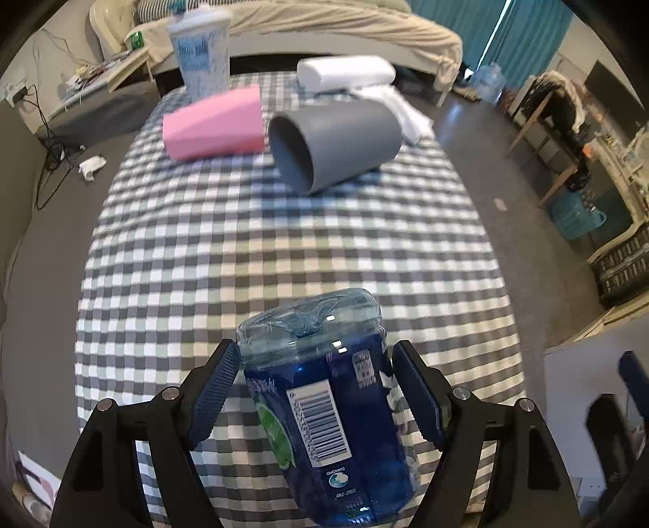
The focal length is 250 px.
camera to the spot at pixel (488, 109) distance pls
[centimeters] 152.9
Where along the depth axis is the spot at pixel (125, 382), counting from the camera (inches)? 5.1
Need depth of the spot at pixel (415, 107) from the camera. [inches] 47.8
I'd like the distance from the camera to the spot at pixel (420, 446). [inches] 5.3
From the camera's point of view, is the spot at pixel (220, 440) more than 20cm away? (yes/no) no
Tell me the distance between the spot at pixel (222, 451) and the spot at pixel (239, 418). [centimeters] 2.8
